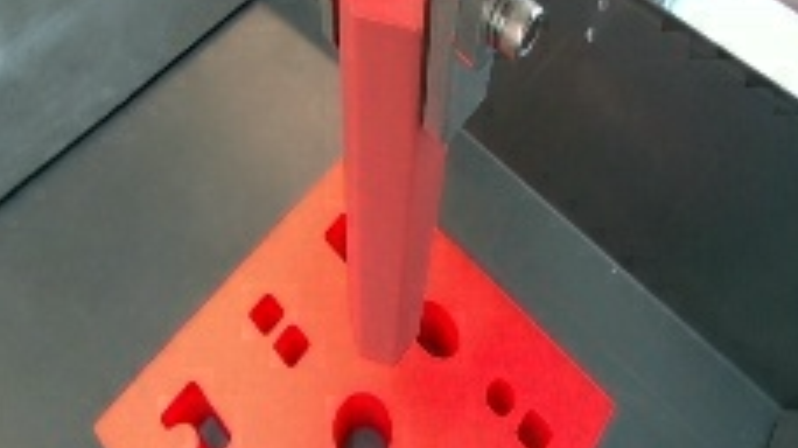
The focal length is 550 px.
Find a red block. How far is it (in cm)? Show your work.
Location: (397, 169)
Edge pixels: (346, 138), (440, 141)
Size in pixels = √((440 − 346)² + (141 − 138)²) = 94 px
Actual size ≈ 2.6 cm
Depth = focal length × actual size / size in pixels = 550 × 2.6 / 94 = 15.2 cm
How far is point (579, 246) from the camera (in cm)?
44.8
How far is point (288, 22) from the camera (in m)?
0.57
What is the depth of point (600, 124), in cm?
38.8
